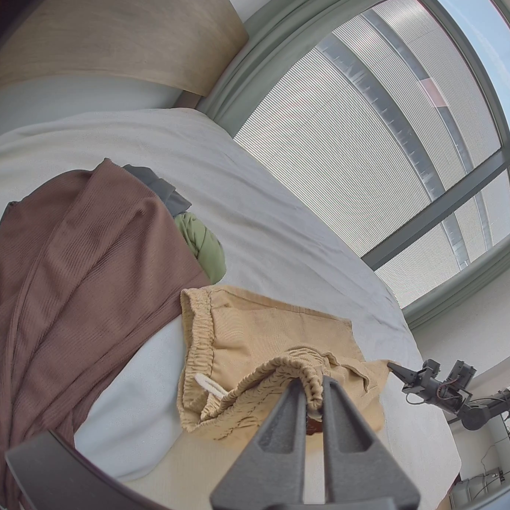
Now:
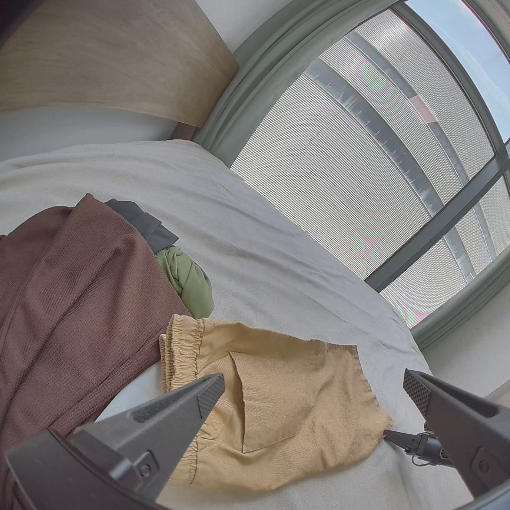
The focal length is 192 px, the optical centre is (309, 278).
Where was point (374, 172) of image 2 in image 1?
[379, 151]
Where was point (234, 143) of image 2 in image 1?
[239, 113]
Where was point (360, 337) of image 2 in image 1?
[355, 310]
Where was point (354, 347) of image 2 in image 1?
[348, 320]
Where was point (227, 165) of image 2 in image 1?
[231, 135]
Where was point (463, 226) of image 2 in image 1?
[462, 213]
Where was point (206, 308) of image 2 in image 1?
[220, 270]
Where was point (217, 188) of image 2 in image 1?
[222, 158]
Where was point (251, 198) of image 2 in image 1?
[255, 169]
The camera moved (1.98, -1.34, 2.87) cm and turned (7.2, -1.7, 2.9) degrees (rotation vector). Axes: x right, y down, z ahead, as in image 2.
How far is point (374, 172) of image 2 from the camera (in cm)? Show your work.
Match in image 1: (379, 151)
Lens distortion: too large to triangulate
Estimated depth ≈ 113.0 cm
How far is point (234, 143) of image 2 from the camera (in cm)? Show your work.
Match in image 1: (239, 113)
Lens distortion: too large to triangulate
Estimated depth ≈ 87.3 cm
